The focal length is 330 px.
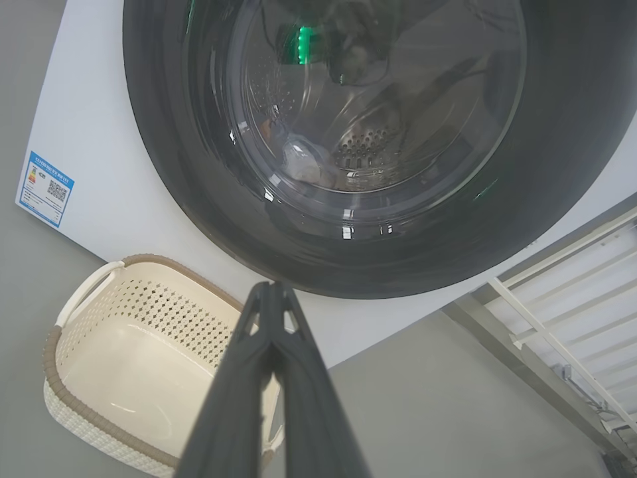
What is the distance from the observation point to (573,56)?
305 millimetres

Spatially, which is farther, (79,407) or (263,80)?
(263,80)

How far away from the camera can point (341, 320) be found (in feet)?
1.746

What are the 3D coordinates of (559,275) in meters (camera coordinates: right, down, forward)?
(0.940, 0.143, 1.329)

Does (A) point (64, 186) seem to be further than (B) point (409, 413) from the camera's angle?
No

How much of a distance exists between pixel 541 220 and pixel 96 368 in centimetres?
59.3

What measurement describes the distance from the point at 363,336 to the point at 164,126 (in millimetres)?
433

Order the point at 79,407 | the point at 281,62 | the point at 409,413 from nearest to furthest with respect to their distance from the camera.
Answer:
the point at 79,407, the point at 281,62, the point at 409,413

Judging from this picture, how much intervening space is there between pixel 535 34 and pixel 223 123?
1.068 feet

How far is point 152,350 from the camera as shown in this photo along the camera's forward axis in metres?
0.490

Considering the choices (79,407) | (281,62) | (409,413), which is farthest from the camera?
(409,413)

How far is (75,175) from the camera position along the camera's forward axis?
44.5 cm

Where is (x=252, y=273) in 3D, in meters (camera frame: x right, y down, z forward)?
(-0.106, 0.055, 0.505)

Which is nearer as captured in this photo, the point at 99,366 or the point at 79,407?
the point at 79,407

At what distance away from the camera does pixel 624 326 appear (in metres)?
1.353

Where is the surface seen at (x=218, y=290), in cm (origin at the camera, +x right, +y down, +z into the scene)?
(-15.9, 8.3, 49.7)

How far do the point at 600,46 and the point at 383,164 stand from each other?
0.718 ft

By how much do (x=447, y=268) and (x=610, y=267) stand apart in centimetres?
125.7

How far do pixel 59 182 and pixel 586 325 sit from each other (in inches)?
71.72

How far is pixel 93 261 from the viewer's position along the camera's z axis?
0.508 meters

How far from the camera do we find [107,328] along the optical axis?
46.3 centimetres

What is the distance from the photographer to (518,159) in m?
0.358

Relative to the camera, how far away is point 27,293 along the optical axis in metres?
0.399
